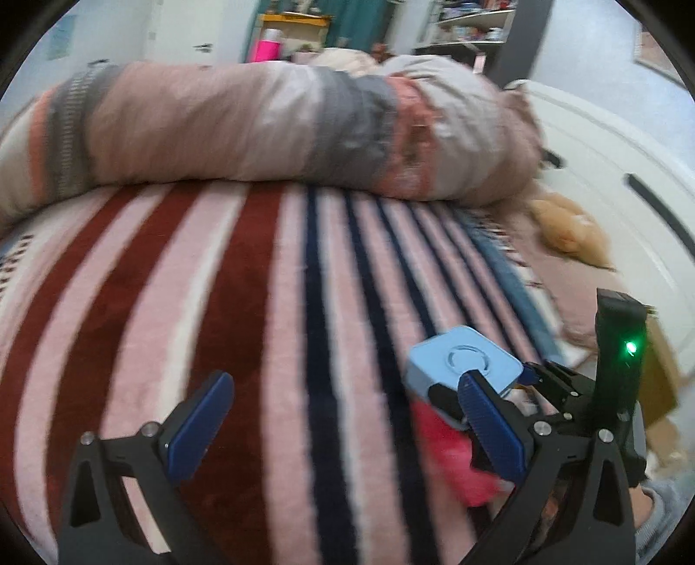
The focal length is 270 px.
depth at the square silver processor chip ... Not in this picture
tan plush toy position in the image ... (565, 230)
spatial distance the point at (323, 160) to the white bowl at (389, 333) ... Not visible
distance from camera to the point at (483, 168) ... 19 inches
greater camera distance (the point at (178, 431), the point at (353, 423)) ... The point at (353, 423)
